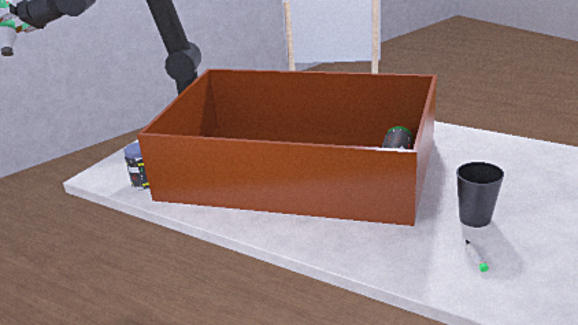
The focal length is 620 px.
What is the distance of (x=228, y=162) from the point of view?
131.7 cm

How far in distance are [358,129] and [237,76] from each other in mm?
347

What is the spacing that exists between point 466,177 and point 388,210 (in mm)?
172

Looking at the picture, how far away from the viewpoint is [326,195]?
1.29 metres

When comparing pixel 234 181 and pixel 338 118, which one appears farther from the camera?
pixel 338 118

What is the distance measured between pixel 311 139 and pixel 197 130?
0.30m

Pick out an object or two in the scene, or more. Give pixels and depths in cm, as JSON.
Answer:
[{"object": "jar", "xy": [136, 166], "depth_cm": 144.3}, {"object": "bottle", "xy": [3, 28], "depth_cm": 167.3}, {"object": "cup", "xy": [478, 195], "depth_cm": 119.3}]

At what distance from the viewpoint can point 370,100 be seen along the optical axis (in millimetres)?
1584

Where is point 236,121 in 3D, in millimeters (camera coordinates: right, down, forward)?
(-145, -112, 1727)

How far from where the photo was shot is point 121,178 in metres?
1.54

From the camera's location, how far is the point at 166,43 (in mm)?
1659

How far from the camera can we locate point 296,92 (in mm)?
1633

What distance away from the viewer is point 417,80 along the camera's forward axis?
1.52m

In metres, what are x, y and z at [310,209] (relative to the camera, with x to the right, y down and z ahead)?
(0.046, 0.099, 1.315)

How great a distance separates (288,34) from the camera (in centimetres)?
281.5

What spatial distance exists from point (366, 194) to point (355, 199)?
28 millimetres
